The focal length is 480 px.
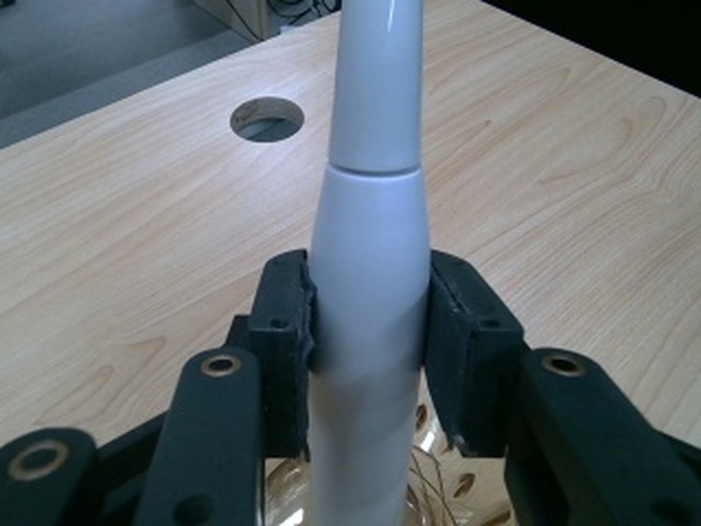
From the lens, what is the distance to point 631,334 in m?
0.230

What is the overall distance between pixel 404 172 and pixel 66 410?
184 mm

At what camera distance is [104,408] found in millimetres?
194

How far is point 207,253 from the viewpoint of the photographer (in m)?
0.245

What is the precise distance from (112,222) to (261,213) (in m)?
0.083

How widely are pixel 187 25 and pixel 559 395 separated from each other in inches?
71.09

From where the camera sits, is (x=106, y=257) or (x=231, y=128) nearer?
(x=106, y=257)

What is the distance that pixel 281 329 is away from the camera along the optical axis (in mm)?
75

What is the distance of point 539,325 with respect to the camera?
0.229m

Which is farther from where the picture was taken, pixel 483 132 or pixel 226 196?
pixel 483 132

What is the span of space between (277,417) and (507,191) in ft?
0.782

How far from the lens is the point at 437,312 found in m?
0.093

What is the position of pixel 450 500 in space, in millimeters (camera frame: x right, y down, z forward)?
(36, 86, 175)

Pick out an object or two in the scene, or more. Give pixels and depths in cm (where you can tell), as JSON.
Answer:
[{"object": "white handle", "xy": [371, 286], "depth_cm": 9.0}, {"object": "clear glass", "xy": [432, 483]}]

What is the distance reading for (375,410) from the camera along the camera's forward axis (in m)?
0.096

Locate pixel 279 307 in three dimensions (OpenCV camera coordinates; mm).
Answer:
(-12, 8, 81)

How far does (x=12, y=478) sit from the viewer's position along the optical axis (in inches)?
2.01

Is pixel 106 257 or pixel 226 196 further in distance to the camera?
pixel 226 196
